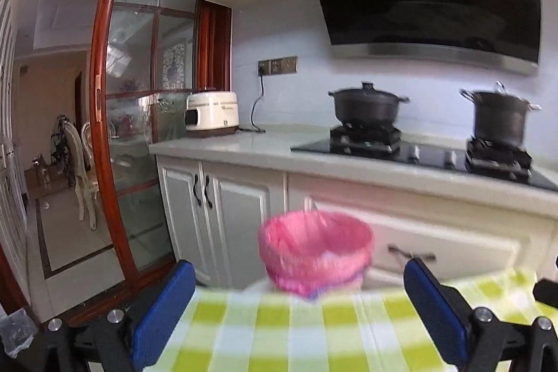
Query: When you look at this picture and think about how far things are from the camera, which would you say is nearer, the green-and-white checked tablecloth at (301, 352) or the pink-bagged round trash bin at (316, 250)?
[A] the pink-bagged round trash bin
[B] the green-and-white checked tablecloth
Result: B
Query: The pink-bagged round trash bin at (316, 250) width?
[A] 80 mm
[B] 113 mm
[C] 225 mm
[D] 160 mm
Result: C
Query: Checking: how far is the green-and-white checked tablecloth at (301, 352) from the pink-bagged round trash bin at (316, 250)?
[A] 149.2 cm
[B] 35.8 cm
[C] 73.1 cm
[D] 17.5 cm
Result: B
